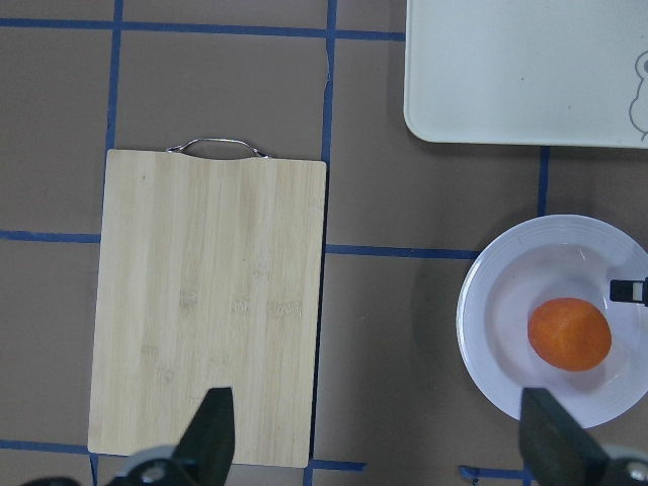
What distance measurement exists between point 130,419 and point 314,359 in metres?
0.21

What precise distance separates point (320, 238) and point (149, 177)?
201 millimetres

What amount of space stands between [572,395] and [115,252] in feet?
1.69

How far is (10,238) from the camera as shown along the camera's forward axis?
0.53 meters

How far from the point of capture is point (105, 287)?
0.52 metres

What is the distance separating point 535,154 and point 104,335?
0.52 meters

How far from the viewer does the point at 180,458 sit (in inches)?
4.42

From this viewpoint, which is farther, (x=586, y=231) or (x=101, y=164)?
(x=101, y=164)

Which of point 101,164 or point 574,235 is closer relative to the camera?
point 574,235

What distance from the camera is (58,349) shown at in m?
0.53

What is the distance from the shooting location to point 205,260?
51.7 cm

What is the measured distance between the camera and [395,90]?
20.49 inches

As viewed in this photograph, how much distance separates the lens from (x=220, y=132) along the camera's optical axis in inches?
20.66

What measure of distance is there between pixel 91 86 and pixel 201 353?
12.78 inches

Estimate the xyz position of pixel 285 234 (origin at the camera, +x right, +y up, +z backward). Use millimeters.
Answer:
(-46, 12, -516)

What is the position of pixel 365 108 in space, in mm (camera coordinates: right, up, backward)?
(43, 151, -521)

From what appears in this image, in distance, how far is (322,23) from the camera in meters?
0.52

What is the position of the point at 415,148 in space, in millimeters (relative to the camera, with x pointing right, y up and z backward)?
(98, 107, -519)

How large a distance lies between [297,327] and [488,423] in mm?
236

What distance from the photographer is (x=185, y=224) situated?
0.52 m
